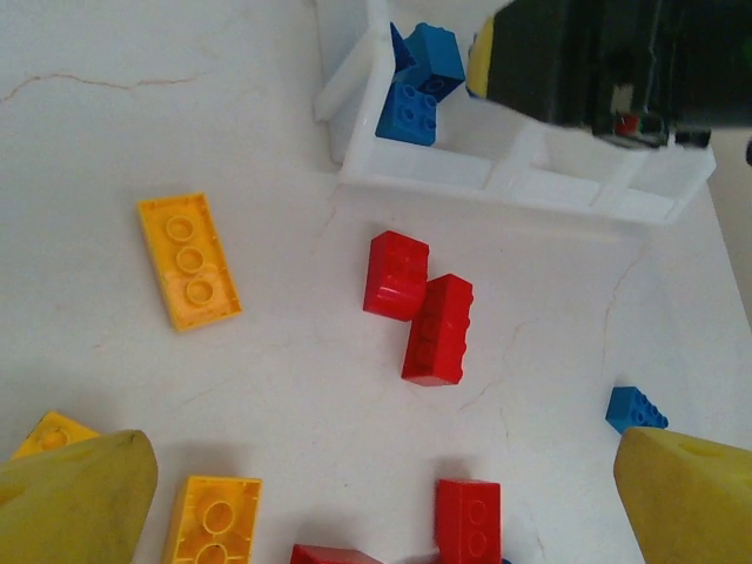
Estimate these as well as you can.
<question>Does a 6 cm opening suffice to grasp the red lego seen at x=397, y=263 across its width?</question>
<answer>Yes.</answer>
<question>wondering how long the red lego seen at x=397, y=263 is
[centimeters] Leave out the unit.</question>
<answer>5.0</answer>
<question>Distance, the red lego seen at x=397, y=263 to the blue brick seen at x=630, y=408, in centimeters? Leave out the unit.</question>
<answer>23.7</answer>
